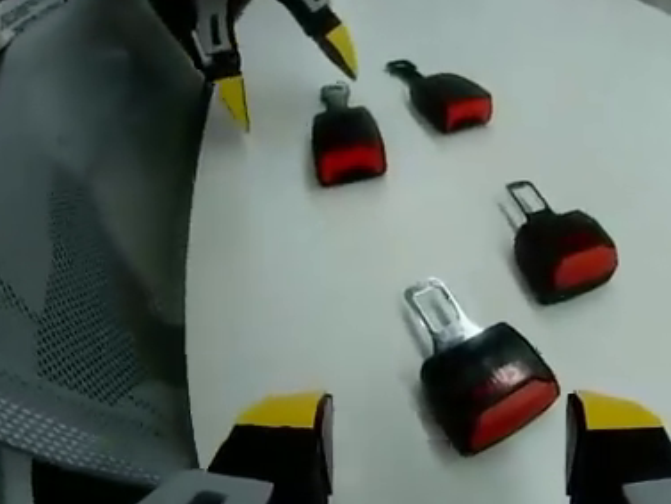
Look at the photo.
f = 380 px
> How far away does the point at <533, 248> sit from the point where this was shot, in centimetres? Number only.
18.7
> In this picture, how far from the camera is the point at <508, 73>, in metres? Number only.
0.372
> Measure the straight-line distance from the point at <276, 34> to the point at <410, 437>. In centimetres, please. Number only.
60.2
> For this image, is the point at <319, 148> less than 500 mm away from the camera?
yes
